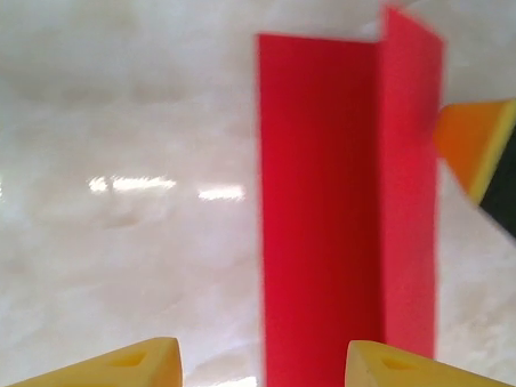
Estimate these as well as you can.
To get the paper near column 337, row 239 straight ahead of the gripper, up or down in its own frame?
Down.
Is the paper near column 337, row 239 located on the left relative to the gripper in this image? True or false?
False.
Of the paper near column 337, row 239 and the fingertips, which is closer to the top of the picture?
The paper near column 337, row 239.
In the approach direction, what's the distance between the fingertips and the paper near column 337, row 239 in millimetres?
Approximately 102 mm.
